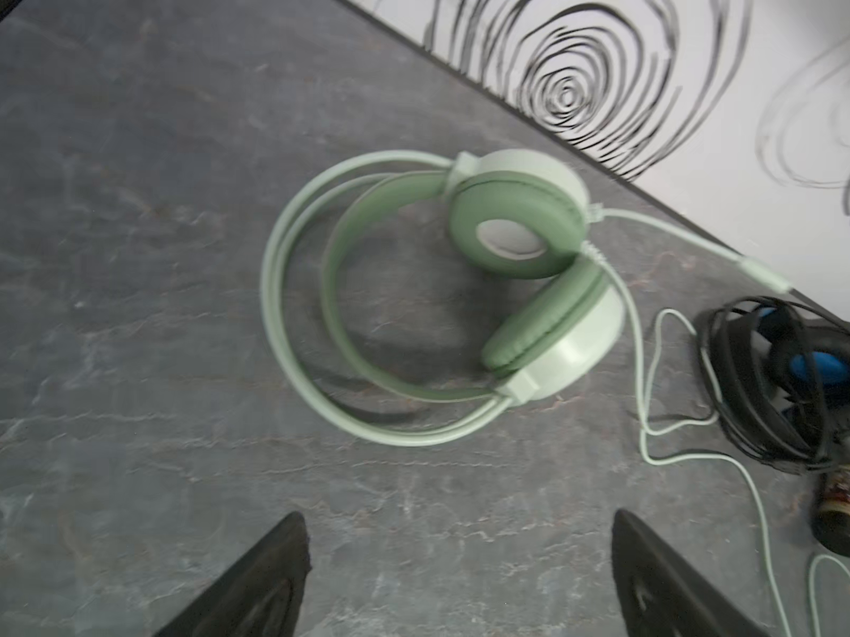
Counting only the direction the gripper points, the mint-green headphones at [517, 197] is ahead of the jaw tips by 175mm.
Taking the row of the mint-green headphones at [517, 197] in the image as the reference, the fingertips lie below it.
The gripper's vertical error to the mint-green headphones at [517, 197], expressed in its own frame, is 53mm up.
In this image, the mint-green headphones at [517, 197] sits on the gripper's right.
